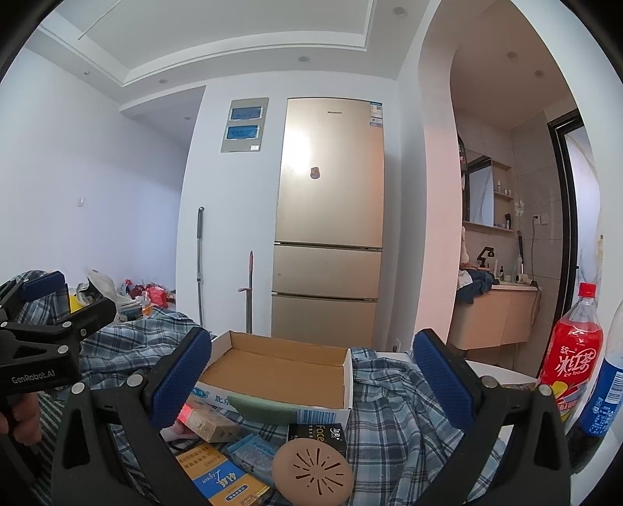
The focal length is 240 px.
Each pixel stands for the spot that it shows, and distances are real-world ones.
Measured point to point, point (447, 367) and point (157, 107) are 313.4cm apart.
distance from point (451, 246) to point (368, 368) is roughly 105.0cm
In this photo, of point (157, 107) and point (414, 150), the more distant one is point (157, 107).
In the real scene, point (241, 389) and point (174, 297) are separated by 343.1cm, point to point.
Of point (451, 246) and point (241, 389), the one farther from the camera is point (451, 246).
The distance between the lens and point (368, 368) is 40.3cm.
